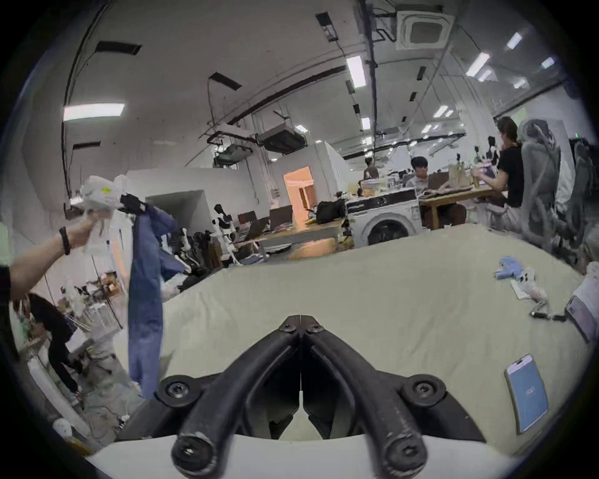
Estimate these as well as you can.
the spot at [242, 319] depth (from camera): 0.58 m
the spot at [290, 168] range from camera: 6.43 m
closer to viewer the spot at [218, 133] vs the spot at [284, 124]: The spot at [218, 133]
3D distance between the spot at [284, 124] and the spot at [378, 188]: 4.63 m
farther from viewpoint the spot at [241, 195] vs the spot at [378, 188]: The spot at [241, 195]
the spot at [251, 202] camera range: 6.45 m
